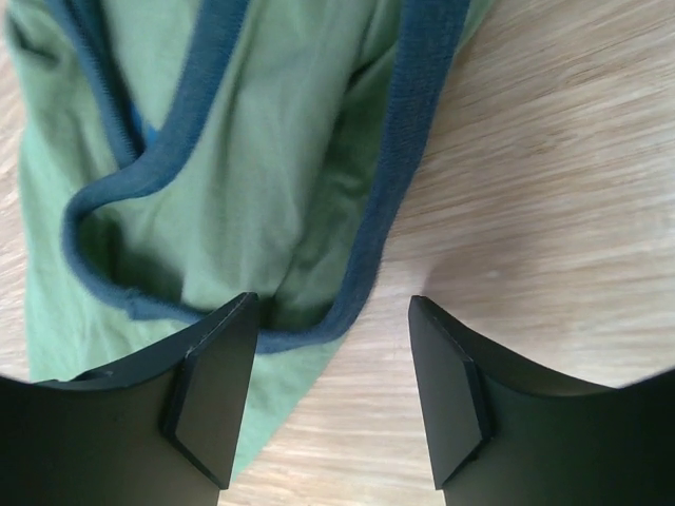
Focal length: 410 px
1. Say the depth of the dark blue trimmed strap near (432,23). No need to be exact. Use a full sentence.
The distance between the lens and the dark blue trimmed strap near (432,23) is 11 cm.
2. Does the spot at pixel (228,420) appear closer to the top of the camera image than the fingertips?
No.
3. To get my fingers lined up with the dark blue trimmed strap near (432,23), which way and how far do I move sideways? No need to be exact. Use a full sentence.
The left/right displacement of the dark blue trimmed strap near (432,23) relative to the tool tip is 3 cm to the right.
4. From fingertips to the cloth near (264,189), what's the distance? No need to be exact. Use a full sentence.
Distance from the claw tips to the cloth near (264,189) is estimated at 5 cm.
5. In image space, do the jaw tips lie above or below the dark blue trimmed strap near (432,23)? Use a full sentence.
The jaw tips appear below the dark blue trimmed strap near (432,23) in the picture.
